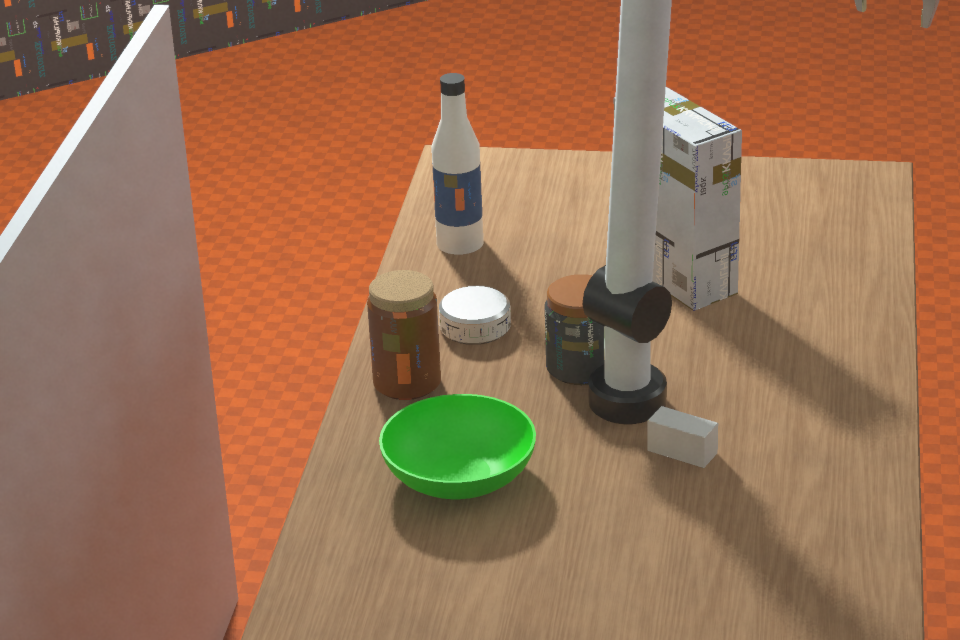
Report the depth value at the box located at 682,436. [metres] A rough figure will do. The depth is 2.4 m.
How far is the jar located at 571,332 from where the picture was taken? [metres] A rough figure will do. 2.6 m, roughly.
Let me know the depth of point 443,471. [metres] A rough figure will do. I'd estimate 2.5 m.
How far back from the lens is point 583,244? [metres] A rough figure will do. Its depth is about 2.9 m.
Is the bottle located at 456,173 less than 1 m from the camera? No
